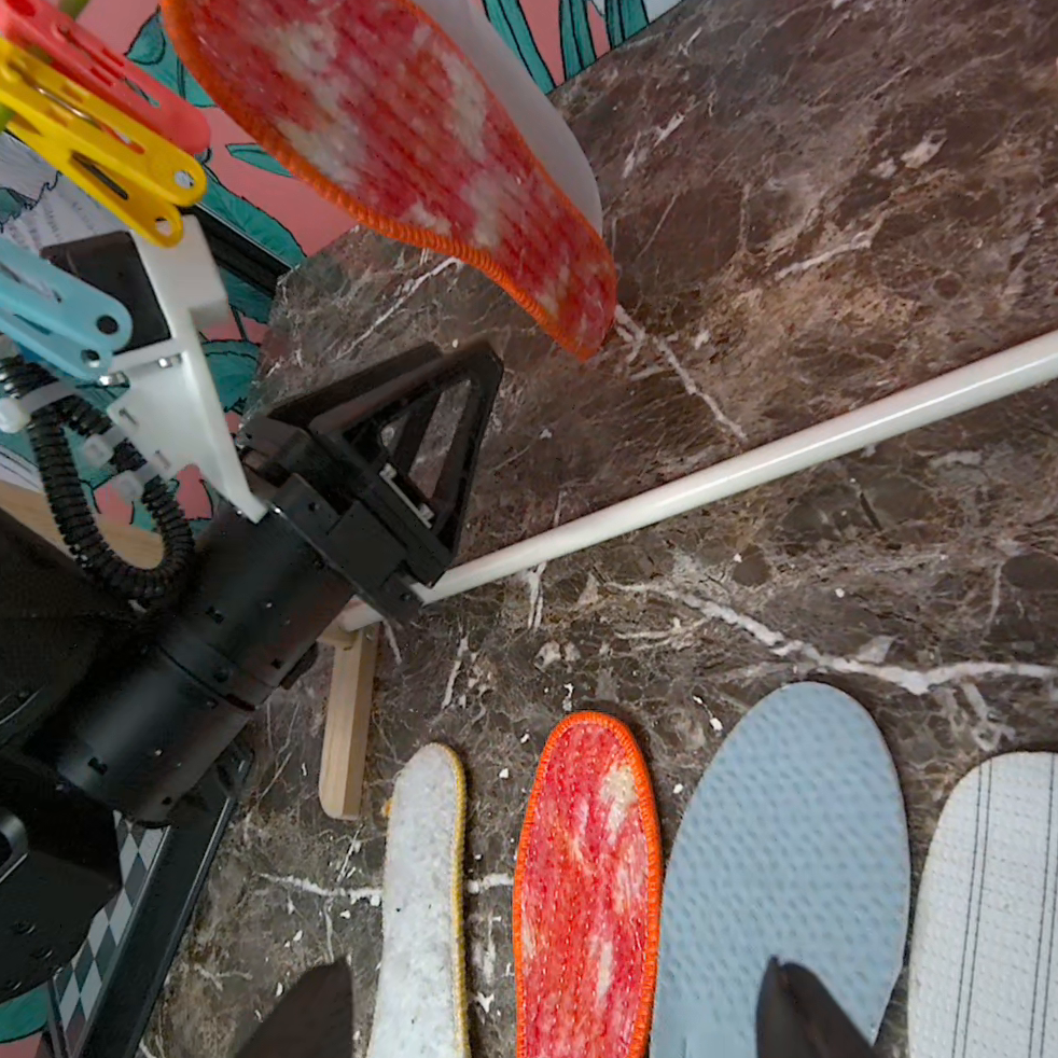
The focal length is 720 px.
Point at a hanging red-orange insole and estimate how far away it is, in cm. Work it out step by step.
Position in the image: (406, 133)
Endpoints: (337, 206), (462, 52)
Span in pixels = sqrt((462 - 337)^2 + (206 - 52)^2) = 198 px
Actual span: about 6.8 cm
Depth = focal length * actual span / span in pixels = 720 * 6.8 / 198 = 24.7 cm
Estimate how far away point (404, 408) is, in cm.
26.1
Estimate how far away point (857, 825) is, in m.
0.237
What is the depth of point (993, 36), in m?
0.289
